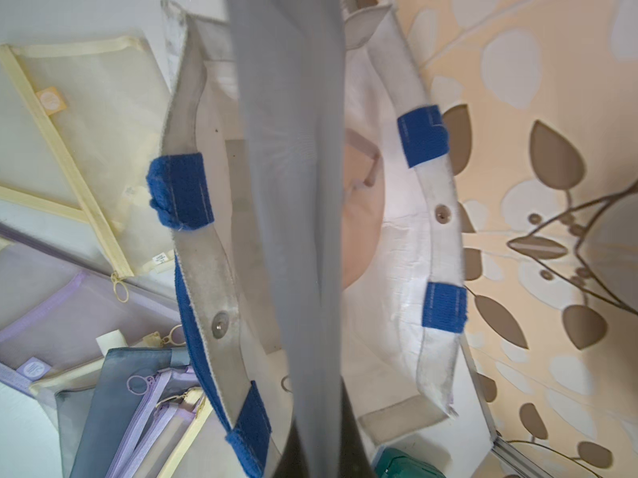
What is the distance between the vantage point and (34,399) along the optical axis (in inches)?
11.93

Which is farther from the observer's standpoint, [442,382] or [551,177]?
[551,177]

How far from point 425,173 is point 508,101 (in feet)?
0.662

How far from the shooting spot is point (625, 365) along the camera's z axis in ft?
1.148

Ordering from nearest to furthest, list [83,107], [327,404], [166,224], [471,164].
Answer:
[327,404] → [166,224] → [83,107] → [471,164]

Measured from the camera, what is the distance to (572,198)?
1.019 ft

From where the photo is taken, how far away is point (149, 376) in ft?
1.032

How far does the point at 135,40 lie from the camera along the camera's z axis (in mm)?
314

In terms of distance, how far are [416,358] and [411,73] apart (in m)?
0.219

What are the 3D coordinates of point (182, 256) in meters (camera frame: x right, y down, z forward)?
(-0.071, 0.009, 0.142)

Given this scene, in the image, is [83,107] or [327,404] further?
[83,107]

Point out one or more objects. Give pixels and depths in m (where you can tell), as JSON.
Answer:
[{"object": "pencil pouch", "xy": [287, 207]}, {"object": "canvas bag", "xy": [436, 248], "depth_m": 0.239}]

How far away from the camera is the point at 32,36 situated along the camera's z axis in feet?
0.924

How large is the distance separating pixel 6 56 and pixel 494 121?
544mm

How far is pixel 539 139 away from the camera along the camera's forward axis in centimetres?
31.0

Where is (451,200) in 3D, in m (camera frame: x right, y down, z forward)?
(0.109, -0.029, 0.217)

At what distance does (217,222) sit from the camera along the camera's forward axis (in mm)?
160

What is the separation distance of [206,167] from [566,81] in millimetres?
355
